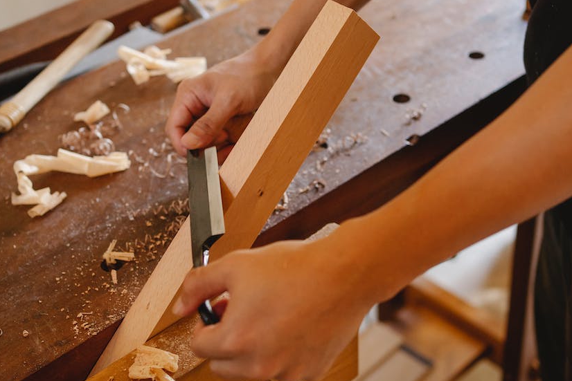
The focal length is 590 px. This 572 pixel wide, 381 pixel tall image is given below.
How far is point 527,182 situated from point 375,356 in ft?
4.38

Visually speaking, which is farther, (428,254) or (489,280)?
(489,280)

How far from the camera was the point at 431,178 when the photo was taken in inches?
18.4

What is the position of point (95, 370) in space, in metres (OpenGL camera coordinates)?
(-0.22, -0.21, -0.69)

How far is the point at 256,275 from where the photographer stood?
0.47 metres

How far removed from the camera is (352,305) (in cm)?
46

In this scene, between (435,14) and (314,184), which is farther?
(435,14)

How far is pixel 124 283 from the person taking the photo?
723mm

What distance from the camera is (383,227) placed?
46cm

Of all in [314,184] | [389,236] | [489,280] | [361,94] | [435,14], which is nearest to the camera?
[389,236]

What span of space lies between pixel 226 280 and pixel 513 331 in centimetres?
123

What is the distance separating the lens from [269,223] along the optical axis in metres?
0.76

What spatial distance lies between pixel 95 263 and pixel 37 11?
235cm

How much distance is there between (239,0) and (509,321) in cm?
105

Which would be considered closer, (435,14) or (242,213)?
(242,213)

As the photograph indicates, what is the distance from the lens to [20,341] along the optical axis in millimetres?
666

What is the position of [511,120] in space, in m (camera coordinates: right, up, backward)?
(0.17, 0.05, -0.45)

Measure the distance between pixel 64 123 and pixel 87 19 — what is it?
0.43m

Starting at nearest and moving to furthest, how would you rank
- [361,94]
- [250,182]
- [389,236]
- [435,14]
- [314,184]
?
[389,236], [250,182], [314,184], [361,94], [435,14]

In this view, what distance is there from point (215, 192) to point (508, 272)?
1.76 meters

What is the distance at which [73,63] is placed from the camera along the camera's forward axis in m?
1.14

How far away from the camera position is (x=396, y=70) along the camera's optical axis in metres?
1.01

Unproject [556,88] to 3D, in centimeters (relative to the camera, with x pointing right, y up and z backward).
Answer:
(21, 8, -44)
